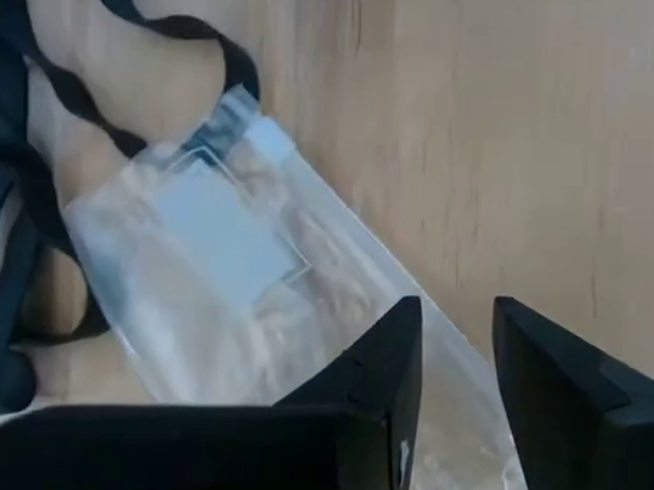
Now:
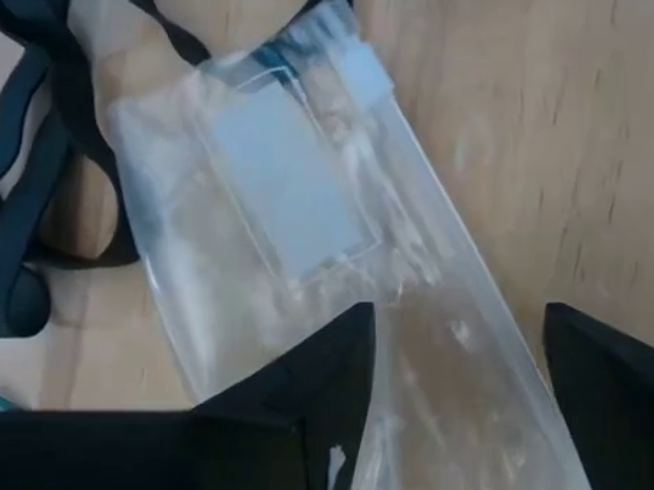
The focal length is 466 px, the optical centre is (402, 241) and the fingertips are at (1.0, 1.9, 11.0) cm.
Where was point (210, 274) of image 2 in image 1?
[176, 325]
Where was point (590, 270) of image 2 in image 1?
[467, 279]
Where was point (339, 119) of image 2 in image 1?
[257, 178]
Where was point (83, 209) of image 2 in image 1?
[57, 294]
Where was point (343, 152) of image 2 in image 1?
[267, 202]
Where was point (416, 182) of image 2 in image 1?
[331, 214]
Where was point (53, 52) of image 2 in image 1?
[17, 164]
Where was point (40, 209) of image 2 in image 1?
[19, 298]
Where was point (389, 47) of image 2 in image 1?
[292, 117]
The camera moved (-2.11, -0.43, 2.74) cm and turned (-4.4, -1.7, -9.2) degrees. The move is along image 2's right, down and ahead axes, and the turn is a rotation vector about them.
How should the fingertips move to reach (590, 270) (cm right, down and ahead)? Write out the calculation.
In image 1: (467, 279)
Lens distortion: small
Corrected for the turn = (467, 279) rotated by (4.4, 1.7, 9.2) degrees = (477, 254)
Disparity in x = 477 − 590 = -113 px
Pixels from centre = 477 − 402 = 75 px
Depth = (focal length × move right − pixels from centre × move ahead) / disparity = (466 × (-2.11) − 75 × 2.74) / (-113) = (-983.26 − 205.5) / (-113) = -1188.76 / (-113) = 10.5 cm
Right of the camera = (x − centre x) × depth / focal length = (590 − 402) × 10.5 / 466 = 4.2 cm
Down from the camera = (y − centre y) × depth / focal length = (270 − 241) × 10.5 / 466 = 0.7 cm
From the fingertips = (right, down, depth) − fingertips = (4.2, 0.7, 10.5) − (1.0, 1.9, 11.0) = (3.2, -1.2, -0.5) cm
Would closing now pinch that exact spot? maybe
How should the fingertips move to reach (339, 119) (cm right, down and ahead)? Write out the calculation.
In image 1: (257, 178)
Lens distortion: small
Corrected for the turn = (257, 178) rotated by (4.4, 1.7, 9.2) degrees = (285, 120)
Disparity in x = 285 − 339 = -54 px
Pixels from centre = 285 − 402 = -117 px
Depth = (focal length × move right − pixels from centre × move ahead) / disparity = (466 × (-2.11) − (-117) × 2.74) / (-54) = (-983.26 − (-320.58)) / (-54) = -662.68 / (-54) = 12.3 cm
Right of the camera = (x − centre x) × depth / focal length = (339 − 402) × 12.3 / 466 = -1.7 cm
Down from the camera = (y − centre y) × depth / focal length = (119 − 241) × 12.3 / 466 = -3.2 cm
From the fingertips = (right, down, depth) − fingertips = (-1.7, -3.2, 12.3) − (1.0, 1.9, 11.0) = (-2.7, -5.1, 1.3) cm
Would closing now pinch that exact spot? no
